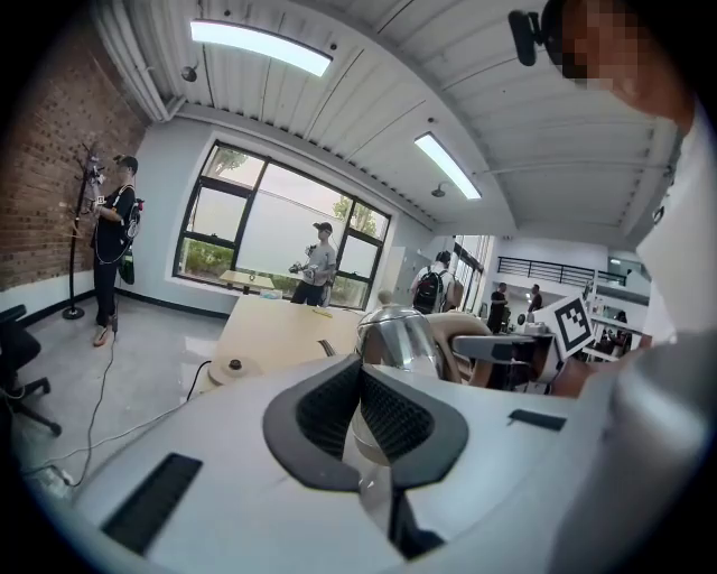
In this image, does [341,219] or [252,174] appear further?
[341,219]

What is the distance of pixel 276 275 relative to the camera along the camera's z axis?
2.63 m

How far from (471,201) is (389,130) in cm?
181.6

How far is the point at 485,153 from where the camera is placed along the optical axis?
1.36 meters

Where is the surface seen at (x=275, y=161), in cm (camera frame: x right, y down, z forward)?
(-133.1, -190.4, 219.6)

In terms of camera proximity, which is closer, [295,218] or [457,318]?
[457,318]

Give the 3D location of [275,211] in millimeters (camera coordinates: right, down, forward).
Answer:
(-1336, -1124, 2426)

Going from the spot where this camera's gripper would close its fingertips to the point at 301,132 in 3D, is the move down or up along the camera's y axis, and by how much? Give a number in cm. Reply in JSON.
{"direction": "up", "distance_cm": 216.1}

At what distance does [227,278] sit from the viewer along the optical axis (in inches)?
63.25

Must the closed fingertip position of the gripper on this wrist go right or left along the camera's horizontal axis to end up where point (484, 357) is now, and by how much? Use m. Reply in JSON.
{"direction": "right", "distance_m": 0.144}

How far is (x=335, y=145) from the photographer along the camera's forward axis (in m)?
2.06

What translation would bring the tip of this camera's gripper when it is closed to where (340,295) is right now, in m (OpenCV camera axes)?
(-0.381, 0.214, 3.191)

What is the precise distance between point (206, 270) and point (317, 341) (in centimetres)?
252.5

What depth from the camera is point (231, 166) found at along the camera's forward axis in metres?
1.90

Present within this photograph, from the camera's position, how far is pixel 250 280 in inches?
71.45

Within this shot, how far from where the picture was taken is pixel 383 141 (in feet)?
5.88

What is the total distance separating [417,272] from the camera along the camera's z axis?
10.518ft

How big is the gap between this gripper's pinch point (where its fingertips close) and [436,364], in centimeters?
9.0

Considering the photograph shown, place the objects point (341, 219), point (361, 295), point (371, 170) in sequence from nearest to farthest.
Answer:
1. point (371, 170)
2. point (341, 219)
3. point (361, 295)

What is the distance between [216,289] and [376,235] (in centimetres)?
303.5

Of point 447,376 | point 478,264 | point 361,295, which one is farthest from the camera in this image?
point 478,264

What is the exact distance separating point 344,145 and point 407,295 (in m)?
2.73

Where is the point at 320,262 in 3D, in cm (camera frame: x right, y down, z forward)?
(-49.0, -24.5, 214.6)

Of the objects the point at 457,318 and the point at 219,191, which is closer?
the point at 457,318

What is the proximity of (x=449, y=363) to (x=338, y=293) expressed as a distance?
3.13m

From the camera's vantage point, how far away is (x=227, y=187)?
1.95 m

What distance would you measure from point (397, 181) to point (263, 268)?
265.9 centimetres
